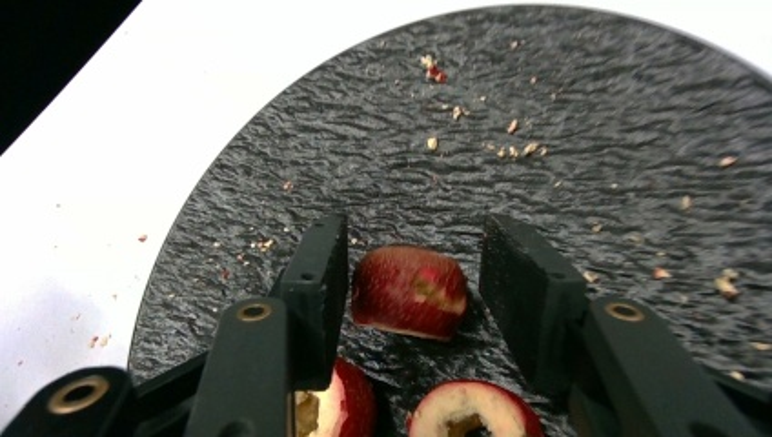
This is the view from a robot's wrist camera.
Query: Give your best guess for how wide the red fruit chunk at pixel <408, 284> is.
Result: The red fruit chunk at pixel <408, 284>: about 2.6 cm.
